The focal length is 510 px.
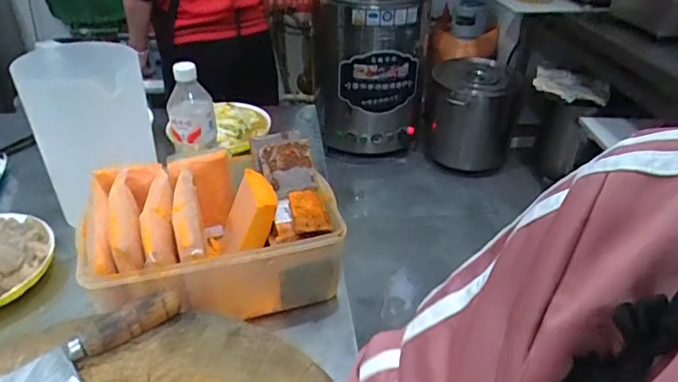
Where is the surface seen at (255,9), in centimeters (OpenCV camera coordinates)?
(-22.4, -48.8, 137.8)

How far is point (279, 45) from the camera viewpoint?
2.247m

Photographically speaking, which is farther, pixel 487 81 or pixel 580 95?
pixel 487 81

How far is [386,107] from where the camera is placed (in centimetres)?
214.9

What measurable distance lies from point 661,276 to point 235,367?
390 millimetres

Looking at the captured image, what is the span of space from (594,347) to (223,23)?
129.7cm

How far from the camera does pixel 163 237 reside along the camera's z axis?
594 millimetres

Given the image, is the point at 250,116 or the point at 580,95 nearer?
the point at 250,116

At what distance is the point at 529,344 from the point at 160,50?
1568mm

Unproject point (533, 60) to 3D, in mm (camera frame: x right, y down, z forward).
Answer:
(728, -489, 1917)

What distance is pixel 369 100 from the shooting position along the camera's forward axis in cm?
213.2

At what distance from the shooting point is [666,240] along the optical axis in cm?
17.2

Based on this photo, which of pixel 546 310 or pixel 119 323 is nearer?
pixel 546 310

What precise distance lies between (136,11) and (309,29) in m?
0.746

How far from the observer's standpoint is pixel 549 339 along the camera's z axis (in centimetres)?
18.7

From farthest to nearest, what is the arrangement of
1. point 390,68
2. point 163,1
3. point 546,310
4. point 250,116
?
point 390,68 → point 163,1 → point 250,116 → point 546,310

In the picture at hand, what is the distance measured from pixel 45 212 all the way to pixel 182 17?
70.0 centimetres

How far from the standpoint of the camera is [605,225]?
18.9cm

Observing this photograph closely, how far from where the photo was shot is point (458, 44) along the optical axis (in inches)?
82.64

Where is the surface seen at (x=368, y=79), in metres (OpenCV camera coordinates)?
(0.118, -0.448, 2.056)

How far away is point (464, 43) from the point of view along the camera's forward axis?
2.092 meters

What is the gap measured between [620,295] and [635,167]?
0.166 feet

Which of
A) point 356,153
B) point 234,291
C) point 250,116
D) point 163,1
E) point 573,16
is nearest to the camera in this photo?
point 234,291
